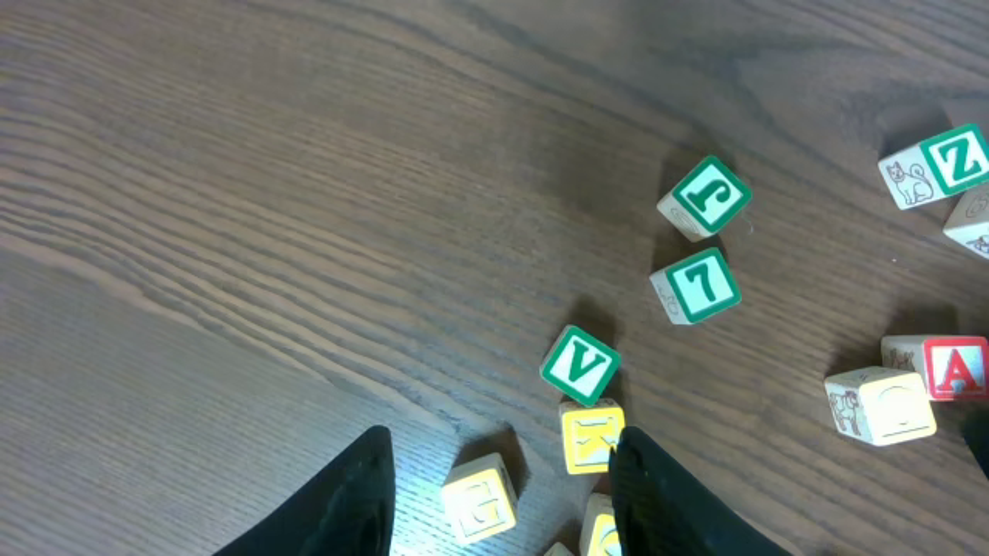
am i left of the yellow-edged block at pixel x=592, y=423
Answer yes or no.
yes
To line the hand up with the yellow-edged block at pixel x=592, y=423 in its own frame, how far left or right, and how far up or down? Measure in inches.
Move 1.8 inches right and 3.9 inches down.
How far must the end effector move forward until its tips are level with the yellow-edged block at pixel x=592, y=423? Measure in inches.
I'd say 4.6 inches.
